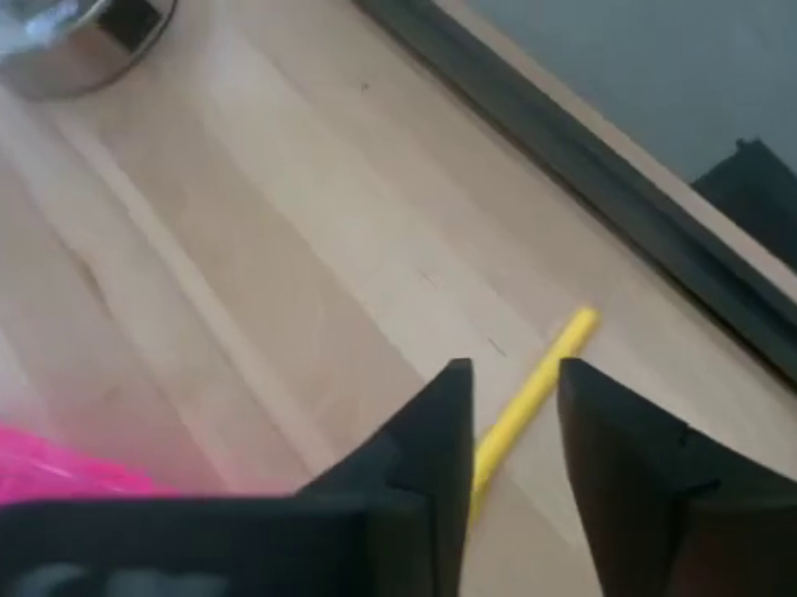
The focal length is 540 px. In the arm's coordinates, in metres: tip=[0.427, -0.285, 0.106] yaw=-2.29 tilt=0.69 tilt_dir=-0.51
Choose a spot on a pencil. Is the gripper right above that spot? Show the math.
Pencil: at (542, 370)
Going straight down, the gripper lands at: (543, 429)
Error right in the picture ≈ 0.000 m
Error up in the picture ≈ 0.023 m
Picture right, in the arm's axes = (cos(yaw), sin(yaw)) = (cos(-2.29), sin(-2.29)) = (-0.659, -0.752)
Picture up, in the arm's axes = (-sin(yaw), cos(yaw)) = (0.752, -0.659)
Move = error right × picture right + error up × picture up = 0.000 × (-0.659, -0.752) + 0.023 × (0.752, -0.659) = (0.017, -0.015) m
Target = tip + move = (0.427, -0.285) + (0.017, -0.015) = (0.444, -0.300) m
Distance to move = √(0.017² + (-0.015)²) = 0.023 m
Lined up (within 0.02 m)? 0.023 ≥ 0.02, so no
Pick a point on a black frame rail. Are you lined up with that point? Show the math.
Black frame rail: at (721, 282)
Going straight down, the gripper lands at: (543, 429)
Error right in the picture ≈ 0.068 m
Error up in the picture ≈ 0.051 m
Picture right, in the arm's axes = (cos(yaw), sin(yaw)) = (cos(-2.29), sin(-2.29)) = (-0.659, -0.752)
Picture up, in the arm's axes = (-sin(yaw), cos(yaw)) = (0.752, -0.659)
Move = error right × picture right + error up × picture up = 0.068 × (-0.659, -0.752) + 0.051 × (0.752, -0.659) = (-0.006, -0.085) m
Target = tip + move = (0.427, -0.285) + (-0.006, -0.085) = (0.421, -0.370) m
Distance to move = √((-0.006)² + (-0.085)²) = 0.085 m
Lined up (within 0.02 m)? 0.085 ≥ 0.02, so no
